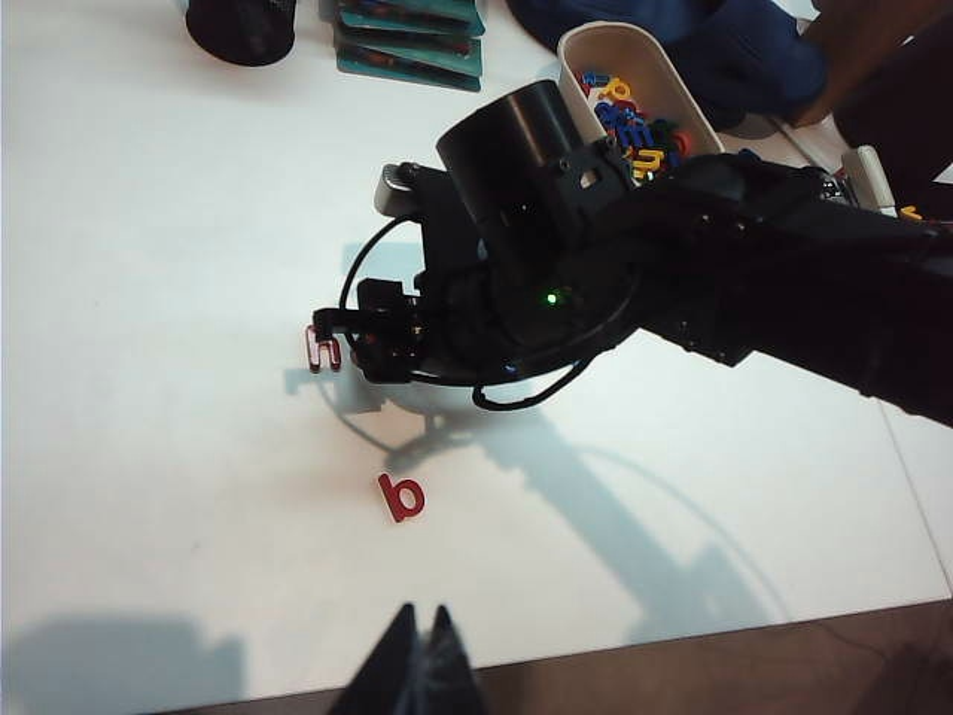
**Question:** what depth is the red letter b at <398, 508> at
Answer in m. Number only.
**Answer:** 0.430

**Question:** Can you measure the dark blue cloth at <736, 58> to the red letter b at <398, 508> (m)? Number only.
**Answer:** 0.523

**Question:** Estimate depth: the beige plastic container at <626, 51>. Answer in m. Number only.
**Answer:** 0.653

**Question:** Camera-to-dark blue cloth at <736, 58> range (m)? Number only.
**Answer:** 0.642

